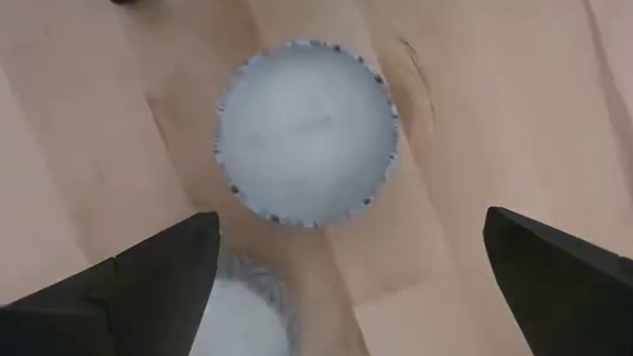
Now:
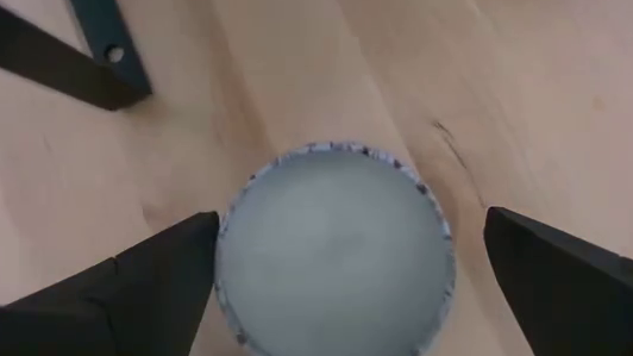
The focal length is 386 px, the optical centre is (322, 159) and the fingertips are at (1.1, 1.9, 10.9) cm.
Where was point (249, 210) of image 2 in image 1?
[242, 91]
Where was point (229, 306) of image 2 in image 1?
[224, 166]
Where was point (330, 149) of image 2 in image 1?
[309, 44]
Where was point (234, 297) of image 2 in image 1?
[229, 159]
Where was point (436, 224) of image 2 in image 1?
[386, 106]
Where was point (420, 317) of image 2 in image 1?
[370, 175]
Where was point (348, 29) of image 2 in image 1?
out of view
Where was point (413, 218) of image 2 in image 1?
[370, 104]
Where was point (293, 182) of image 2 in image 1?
[279, 70]
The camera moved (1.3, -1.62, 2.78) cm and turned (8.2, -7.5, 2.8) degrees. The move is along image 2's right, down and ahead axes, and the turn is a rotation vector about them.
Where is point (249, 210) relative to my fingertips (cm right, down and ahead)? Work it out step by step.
Same point in image 1: (242, 91)
Lens distortion: small
Without the rotation = (242, 91) rotated by (-8.2, 7.5, -2.8) degrees = (293, 150)
Disparity in y = 150 - 210 = -60 px
Pixels from centre = 150 - 159 = -9 px
Depth = (focal length * move down - pixels from centre * move ahead) / disparity = (386 * (-1.62) - (-9) * 2.78) / (-60) = (-625.32 - (-25.02)) / (-60) = -600.3 / (-60) = 10.0 cm
Right of the camera = (x - centre x) * depth / focal length = (249 - 322) * 10.0 / 386 = -1.9 cm
Down from the camera = (y - centre y) * depth / focal length = (210 - 159) * 10.0 / 386 = 1.3 cm
From the fingertips = (right, down, depth) - fingertips = (-1.9, 1.3, 10.0) - (1.1, 1.9, 10.9) = (-3.0, -0.6, -0.9) cm
Between the fingers? maybe
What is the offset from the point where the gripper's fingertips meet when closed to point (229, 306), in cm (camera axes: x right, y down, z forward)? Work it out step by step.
Same point in image 1: (224, 166)
Lens distortion: small
Without the rotation = (224, 166) rotated by (-8.2, 7.5, -2.8) degrees = (277, 225)
Disparity in y = 225 - 306 = -81 px
Pixels from centre = 225 - 159 = 66 px
Depth = (focal length * move down - pixels from centre * move ahead) / disparity = (386 * (-1.62) - 66 * 2.78) / (-81) = (-625.32 - 183.48) / (-81) = -808.8 / (-81) = 10.0 cm
Right of the camera = (x - centre x) * depth / focal length = (229 - 322) * 10.0 / 386 = -2.4 cm
Down from the camera = (y - centre y) * depth / focal length = (306 - 159) * 10.0 / 386 = 3.8 cm
From the fingertips = (right, down, depth) - fingertips = (-2.4, 3.8, 10.0) - (1.1, 1.9, 10.9) = (-3.5, 1.9, -0.9) cm
Between the fingers? maybe
